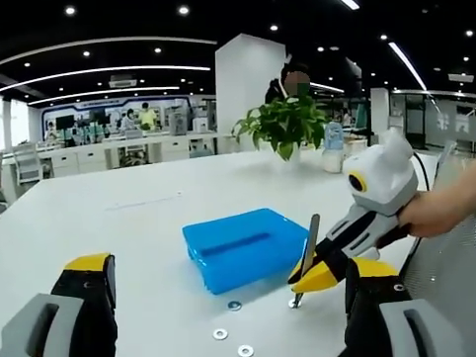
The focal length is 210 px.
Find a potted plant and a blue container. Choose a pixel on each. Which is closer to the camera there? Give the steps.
Potted plant: at (287, 123), depth ≈ 70.0 cm
Blue container: at (239, 249), depth ≈ 32.9 cm
Depths: 32.9 < 70.0
Closer to the camera: blue container
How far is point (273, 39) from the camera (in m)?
3.259
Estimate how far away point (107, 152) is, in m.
2.451
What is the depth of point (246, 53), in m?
3.036
